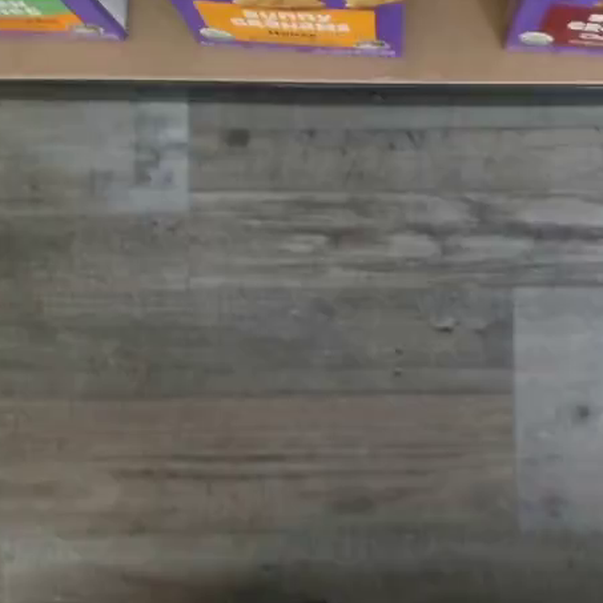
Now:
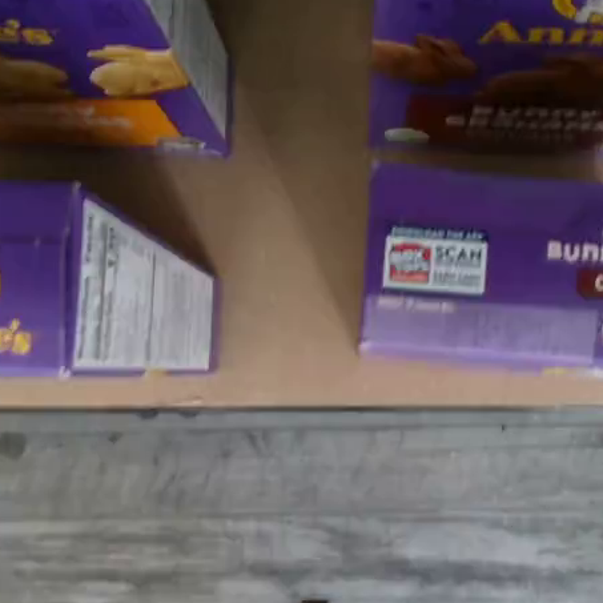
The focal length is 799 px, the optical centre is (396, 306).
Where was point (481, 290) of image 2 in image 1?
out of view
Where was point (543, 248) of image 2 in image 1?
out of view
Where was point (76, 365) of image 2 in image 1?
out of view
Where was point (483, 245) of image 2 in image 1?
out of view
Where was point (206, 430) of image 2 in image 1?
[378, 129]
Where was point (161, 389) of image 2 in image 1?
[364, 68]
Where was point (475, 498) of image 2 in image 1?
[576, 180]
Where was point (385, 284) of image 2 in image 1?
out of view
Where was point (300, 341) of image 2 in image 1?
[460, 34]
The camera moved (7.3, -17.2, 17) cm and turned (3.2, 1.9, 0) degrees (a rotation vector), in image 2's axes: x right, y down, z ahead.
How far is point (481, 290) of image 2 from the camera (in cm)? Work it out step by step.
In image 1: out of view, so can't triangulate
Estimated depth ≈ 19.5 cm
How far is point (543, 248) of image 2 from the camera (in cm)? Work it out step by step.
In image 1: out of view, so can't triangulate
Estimated depth ≈ 19.6 cm
